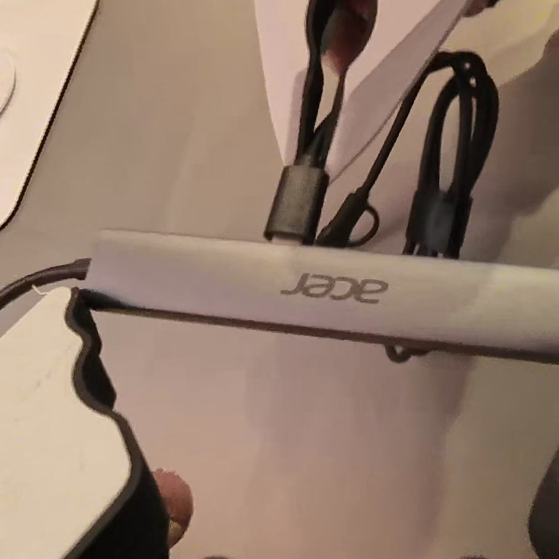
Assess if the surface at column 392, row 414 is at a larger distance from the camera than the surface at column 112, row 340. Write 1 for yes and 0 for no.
0
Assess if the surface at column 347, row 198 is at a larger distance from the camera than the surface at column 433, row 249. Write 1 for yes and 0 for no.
1
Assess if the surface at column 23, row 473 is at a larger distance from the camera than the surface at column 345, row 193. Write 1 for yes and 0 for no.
0
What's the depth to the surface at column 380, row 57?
Roughly 12.3 cm.
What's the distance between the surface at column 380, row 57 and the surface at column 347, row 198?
Roughly 14.8 cm.
